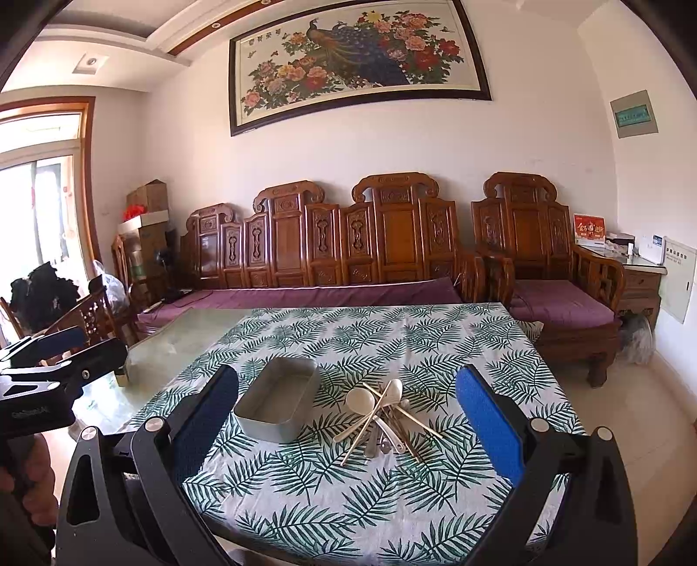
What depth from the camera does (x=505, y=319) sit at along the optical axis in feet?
2.398

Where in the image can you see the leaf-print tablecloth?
(349,501)

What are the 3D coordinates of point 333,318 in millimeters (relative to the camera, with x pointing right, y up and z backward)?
(-46, -80, -894)

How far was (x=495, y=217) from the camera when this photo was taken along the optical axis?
52.88 inches

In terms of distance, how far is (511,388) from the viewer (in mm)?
455

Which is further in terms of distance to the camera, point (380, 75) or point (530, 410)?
point (380, 75)

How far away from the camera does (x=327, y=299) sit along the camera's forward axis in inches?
54.43

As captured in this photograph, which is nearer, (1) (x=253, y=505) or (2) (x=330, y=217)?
(1) (x=253, y=505)

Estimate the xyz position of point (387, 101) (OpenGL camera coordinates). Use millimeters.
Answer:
(248, 1177, -1317)

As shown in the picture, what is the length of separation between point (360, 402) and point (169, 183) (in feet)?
7.827

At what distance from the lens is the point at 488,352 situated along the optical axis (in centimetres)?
59.2

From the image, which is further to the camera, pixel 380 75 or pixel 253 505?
pixel 380 75

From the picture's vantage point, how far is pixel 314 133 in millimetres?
1485

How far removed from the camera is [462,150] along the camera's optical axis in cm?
132.2

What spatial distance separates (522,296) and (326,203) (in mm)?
1217

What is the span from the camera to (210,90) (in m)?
1.479

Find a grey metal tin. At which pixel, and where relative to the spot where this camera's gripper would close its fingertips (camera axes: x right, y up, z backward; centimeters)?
(277, 399), offset (-14.9, -18.7, -39.8)

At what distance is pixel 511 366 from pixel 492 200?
117.6cm

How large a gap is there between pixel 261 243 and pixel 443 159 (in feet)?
4.204
